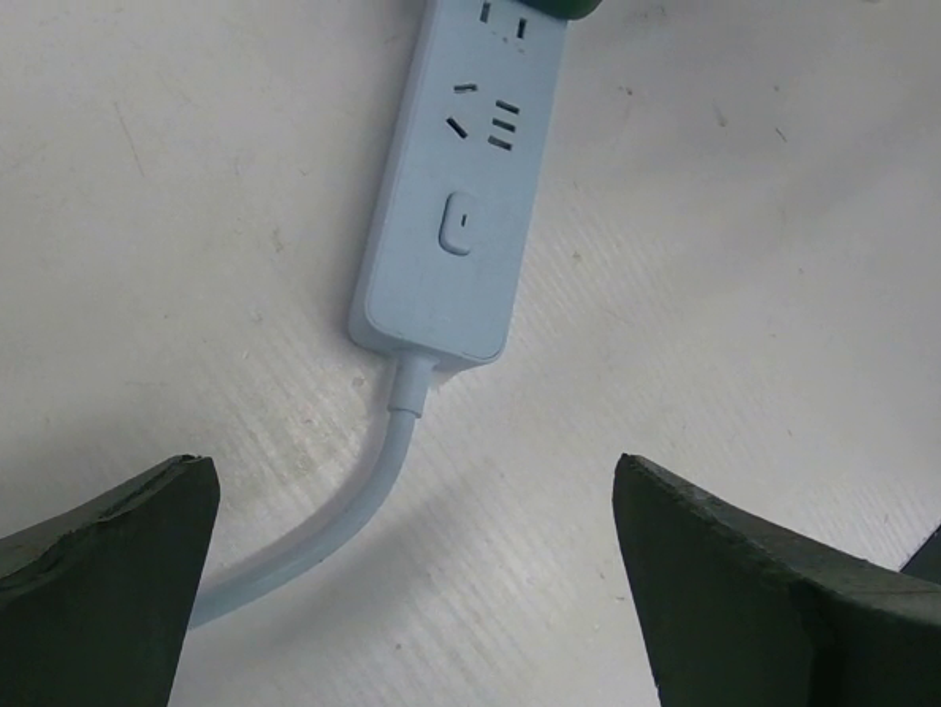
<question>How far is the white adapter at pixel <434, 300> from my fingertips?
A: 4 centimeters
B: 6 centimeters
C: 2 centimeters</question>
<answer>B: 6 centimeters</answer>
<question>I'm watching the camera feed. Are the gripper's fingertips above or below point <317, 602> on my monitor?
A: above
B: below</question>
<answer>A: above</answer>
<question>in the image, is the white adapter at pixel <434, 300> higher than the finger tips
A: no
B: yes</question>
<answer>B: yes</answer>
